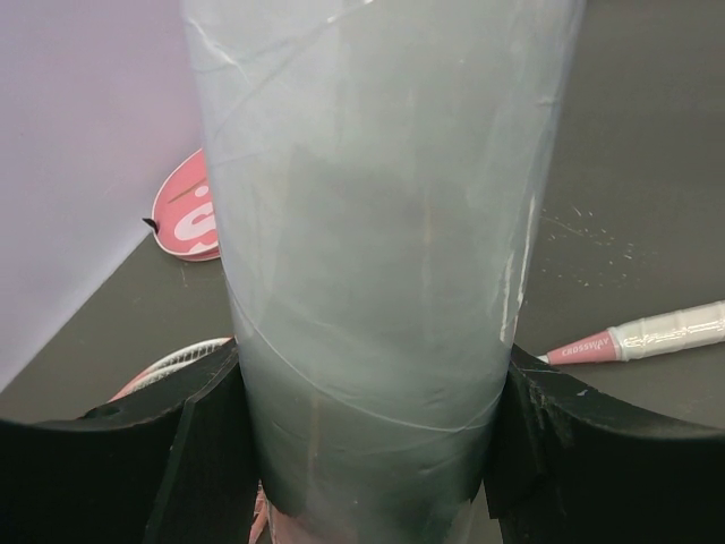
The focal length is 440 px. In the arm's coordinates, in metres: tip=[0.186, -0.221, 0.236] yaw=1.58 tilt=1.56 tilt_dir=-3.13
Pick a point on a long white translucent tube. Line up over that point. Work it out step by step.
Long white translucent tube: pixel (378, 130)
Where the gripper would land: (488, 485)
Error right in the image ≈ 0.037 m (as if seen from straight overhead; perspective puts the point's pixel left of the landing spot)
Error up in the image ≈ -0.029 m (as if seen from straight overhead; perspective puts the point's pixel above the landing spot)
Image right, in the arm's axes = (cos(yaw), sin(yaw)) = (cos(1.58), sin(1.58)) = (-0.009, 1.000)
Image up, in the arm's axes = (-sin(yaw), cos(yaw)) = (-1.000, -0.009)
Move = error right * image right + error up * image up = 0.037 * (-0.009, 1.000) + (-0.029) * (-1.000, -0.009) = (0.029, 0.037) m
New position = tip + move = (0.186, -0.221) + (0.029, 0.037) = (0.215, -0.184) m
Distance to move = sqrt(0.029^2 + 0.037^2) = 0.047 m
Lined up before moving (within 0.02 m)? 0.047 >= 0.02, so no
